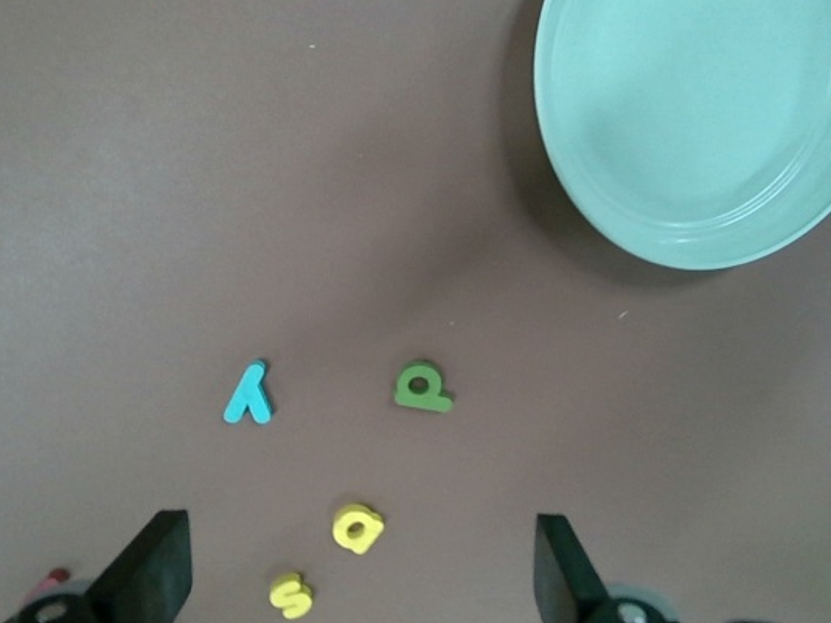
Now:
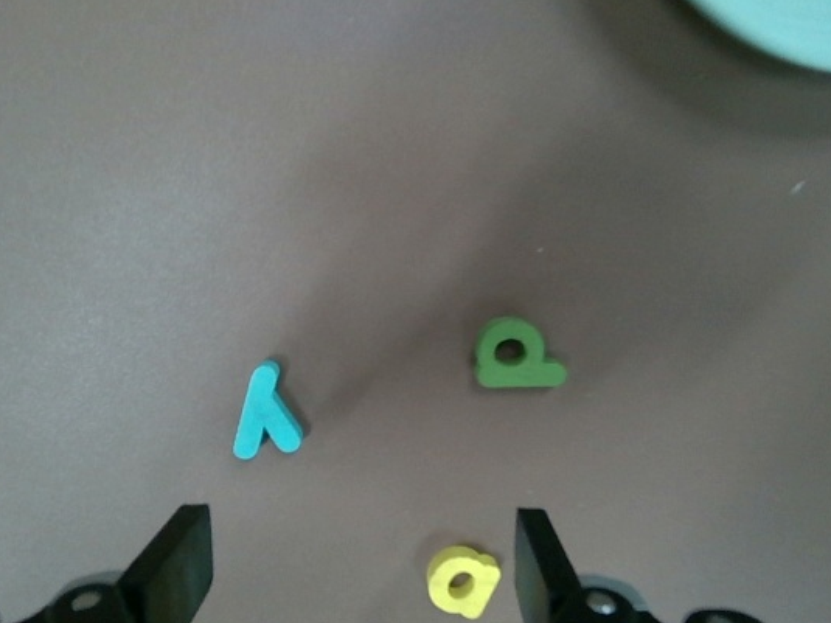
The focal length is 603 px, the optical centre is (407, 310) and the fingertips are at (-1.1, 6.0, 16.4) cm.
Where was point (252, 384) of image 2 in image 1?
[246, 375]
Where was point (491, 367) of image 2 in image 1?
[405, 392]
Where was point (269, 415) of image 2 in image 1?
[252, 397]
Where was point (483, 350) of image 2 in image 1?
[402, 380]
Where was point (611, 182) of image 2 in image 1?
[504, 287]
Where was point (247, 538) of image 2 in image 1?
[219, 475]
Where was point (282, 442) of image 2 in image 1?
[257, 416]
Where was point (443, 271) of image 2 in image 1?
[386, 325]
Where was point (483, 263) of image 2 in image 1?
[413, 325]
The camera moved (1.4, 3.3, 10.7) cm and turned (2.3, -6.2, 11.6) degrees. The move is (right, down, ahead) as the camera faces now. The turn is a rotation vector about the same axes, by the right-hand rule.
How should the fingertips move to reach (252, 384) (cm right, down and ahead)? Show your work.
Match in image 1: (246, 375)
Lens distortion: small
With the camera's turn undone = (246, 375) rotated by (-2.3, 6.2, -11.6) degrees = (331, 422)
Parallax in x = 331 − 252 = 79 px
Pixels from centre = 331 − 407 = -76 px
Depth = (focal length × move right − pixels from centre × move ahead) ÷ parallax = (603 × 1.4 − (-76) × 10.7) ÷ 79 = (844.2 − (-813.2)) ÷ 79 = 1657.4 ÷ 79 = 21.0 cm
Right of the camera = (x − centre x) × depth ÷ focal length = (252 − 407) × 21.0 ÷ 603 = -5.4 cm
Down from the camera = (y − centre y) × depth ÷ focal length = (384 − 310) × 21.0 ÷ 603 = 2.6 cm
From the fingertips = (right, down, depth) − fingertips = (-5.4, 2.6, 21.0) − (-1.1, 6.0, 16.4) = (-4.3, -3.4, 4.6) cm
Between the fingers? no
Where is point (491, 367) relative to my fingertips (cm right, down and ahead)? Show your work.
Match in image 1: (405, 392)
Lens distortion: small
With the camera's turn undone = (405, 392) rotated by (-2.3, 6.2, -11.6) degrees = (490, 409)
Parallax in y = 409 − 367 = 42 px
Pixels from centre = 409 − 310 = 99 px
Depth = (focal length × move down − pixels from centre × move ahead) ÷ parallax = (603 × 3.3 − 99 × 10.7) ÷ 42 = (1989.9 − 1059.3) ÷ 42 = 930.6 ÷ 42 = 22.2 cm
Right of the camera = (x − centre x) × depth ÷ focal length = (491 − 407) × 22.2 ÷ 603 = 3.1 cm
Down from the camera = (y − centre y) × depth ÷ focal length = (367 − 310) × 22.2 ÷ 603 = 2.1 cm
From the fingertips = (right, down, depth) − fingertips = (3.1, 2.1, 22.2) − (-1.1, 6.0, 16.4) = (4.2, -3.9, 5.8) cm
Between the fingers? no
